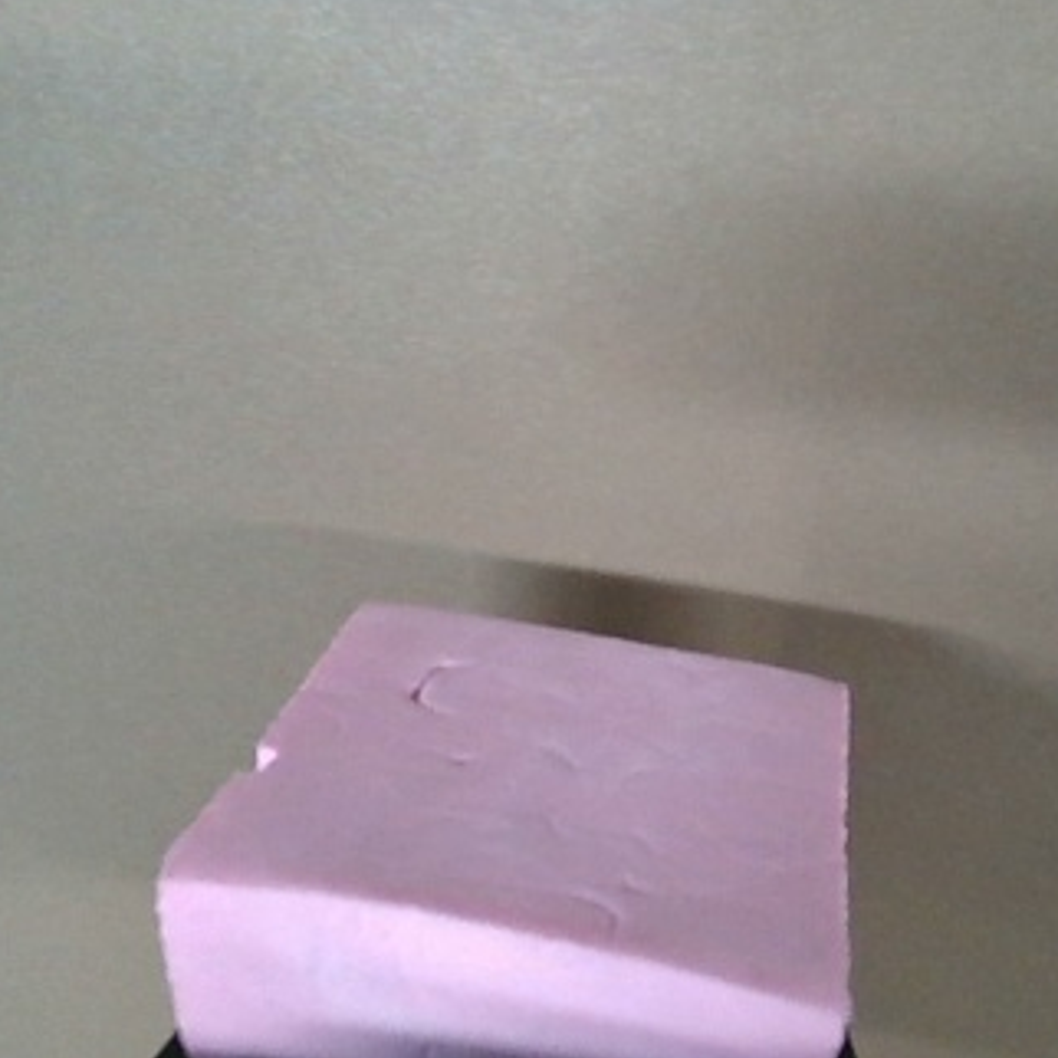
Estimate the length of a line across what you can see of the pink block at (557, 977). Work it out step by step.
Actual span: about 6.1 cm
Opposite edges: (172, 977), (846, 977)
Apparent span = 846 - 172 = 674 px
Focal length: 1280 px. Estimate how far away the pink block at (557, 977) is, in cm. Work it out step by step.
Distance = focal length * actual span / apparent span = 1280 * 6.1 / 674 = 11.6 cm
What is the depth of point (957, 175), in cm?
17.3
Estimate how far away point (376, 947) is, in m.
0.112
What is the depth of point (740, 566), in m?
0.195
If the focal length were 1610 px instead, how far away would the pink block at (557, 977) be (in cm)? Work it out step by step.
Distance = focal length * actual span / apparent span = 1610 * 6.1 / 674 = 14.6 cm
